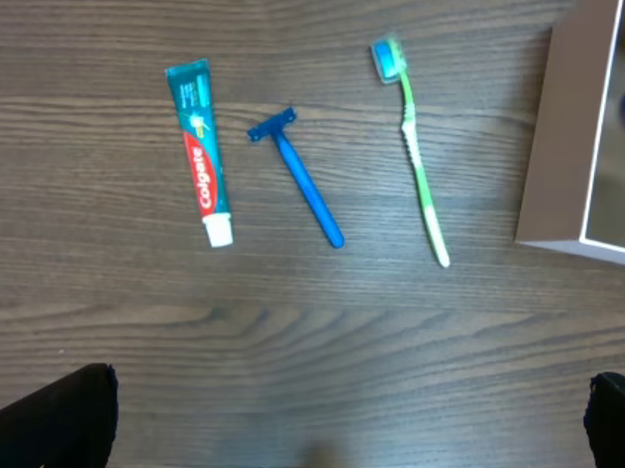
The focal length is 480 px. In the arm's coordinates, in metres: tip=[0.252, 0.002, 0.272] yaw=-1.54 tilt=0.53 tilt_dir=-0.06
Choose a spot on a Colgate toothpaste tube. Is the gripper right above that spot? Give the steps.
Colgate toothpaste tube: at (187, 76)
Going straight down, the gripper lands at: (333, 289)
Gap right in the image ≈ -0.116 m
Gap up in the image ≈ 0.165 m
Image right, in the arm's axes = (cos(yaw), sin(yaw)) = (cos(-1.54), sin(-1.54)) = (0.031, -1.000)
Image up, in the arm's axes = (-sin(yaw), cos(yaw)) = (1.000, 0.031)
Move = gap right · image right + gap up · image up = -0.116 · (0.031, -1.000) + 0.165 · (1.000, 0.031) = (0.161, 0.121) m
New position = tip + move = (0.252, 0.002) + (0.161, 0.121) = (0.413, 0.123) m
Length of the move = √(0.161² + 0.121²) = 0.201 m
Lined up (within 0.02 m)? 0.201 ≥ 0.02, so no
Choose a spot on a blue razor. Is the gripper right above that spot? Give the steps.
Blue razor: at (273, 128)
Going straight down, the gripper lands at: (333, 289)
Gap right in the image ≈ -0.048 m
Gap up in the image ≈ 0.124 m
Image right, in the arm's axes = (cos(yaw), sin(yaw)) = (cos(-1.54), sin(-1.54)) = (0.031, -1.000)
Image up, in the arm's axes = (-sin(yaw), cos(yaw)) = (1.000, 0.031)
Move = gap right · image right + gap up · image up = -0.048 · (0.031, -1.000) + 0.124 · (1.000, 0.031) = (0.123, 0.052) m
New position = tip + move = (0.252, 0.002) + (0.123, 0.052) = (0.375, 0.054) m
Length of the move = √(0.123² + 0.052²) = 0.134 m
Lined up (within 0.02 m)? 0.134 ≥ 0.02, so no
